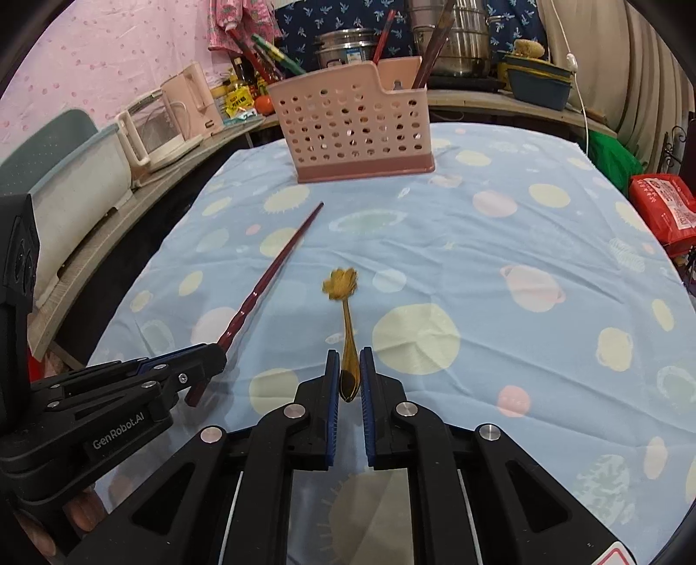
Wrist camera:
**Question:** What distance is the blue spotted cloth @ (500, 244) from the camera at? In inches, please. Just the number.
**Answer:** 7.6

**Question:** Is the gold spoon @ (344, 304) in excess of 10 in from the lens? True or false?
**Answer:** false

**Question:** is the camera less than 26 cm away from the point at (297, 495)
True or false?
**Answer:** true

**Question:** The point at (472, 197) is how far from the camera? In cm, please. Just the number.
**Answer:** 24.3

